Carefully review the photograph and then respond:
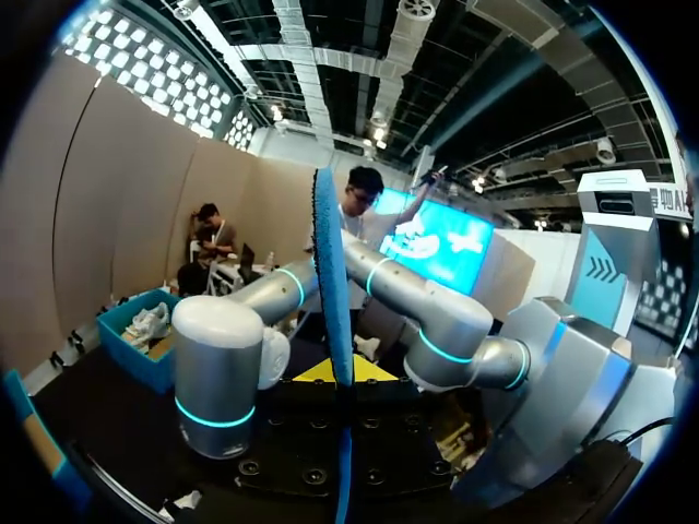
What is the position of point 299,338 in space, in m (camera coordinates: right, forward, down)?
(-0.247, 1.135, 0.369)

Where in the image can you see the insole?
(327, 274)

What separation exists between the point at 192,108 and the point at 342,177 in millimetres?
4667

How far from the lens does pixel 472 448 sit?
135.2cm

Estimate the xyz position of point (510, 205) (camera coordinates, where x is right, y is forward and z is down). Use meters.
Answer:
(4.938, 5.566, -1.870)

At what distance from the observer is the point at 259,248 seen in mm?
2581

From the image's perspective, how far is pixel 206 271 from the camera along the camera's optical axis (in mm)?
2043

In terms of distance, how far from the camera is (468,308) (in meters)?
0.350

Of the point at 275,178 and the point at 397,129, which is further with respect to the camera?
the point at 397,129

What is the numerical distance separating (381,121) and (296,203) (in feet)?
13.402

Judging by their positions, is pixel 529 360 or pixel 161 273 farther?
pixel 161 273

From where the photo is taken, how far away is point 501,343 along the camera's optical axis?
398 mm

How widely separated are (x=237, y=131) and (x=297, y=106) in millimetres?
1935

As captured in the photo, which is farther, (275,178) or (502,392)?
(275,178)

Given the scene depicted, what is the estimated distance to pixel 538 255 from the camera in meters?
2.259

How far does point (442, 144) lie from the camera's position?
187.51 inches

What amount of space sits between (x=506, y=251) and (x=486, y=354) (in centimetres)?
231.7

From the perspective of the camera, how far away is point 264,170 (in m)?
2.479
